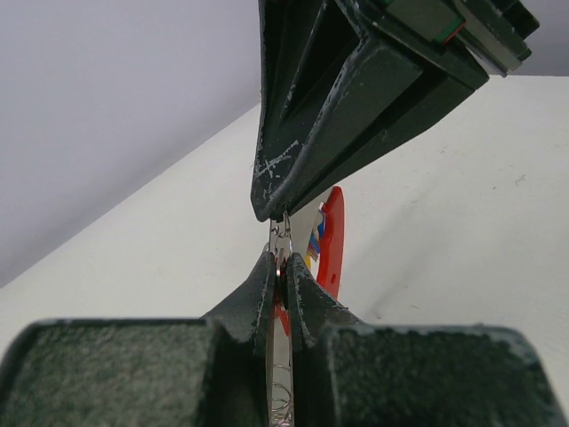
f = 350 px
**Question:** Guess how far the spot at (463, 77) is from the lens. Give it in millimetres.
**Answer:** It's about 91 millimetres away.

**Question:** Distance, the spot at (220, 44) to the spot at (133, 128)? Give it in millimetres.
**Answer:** Around 232 millimetres.

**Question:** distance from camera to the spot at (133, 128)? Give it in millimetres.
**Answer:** Maybe 622 millimetres.

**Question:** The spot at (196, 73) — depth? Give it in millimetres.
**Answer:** That's 658 millimetres.

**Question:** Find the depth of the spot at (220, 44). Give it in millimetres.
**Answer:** That's 668 millimetres.

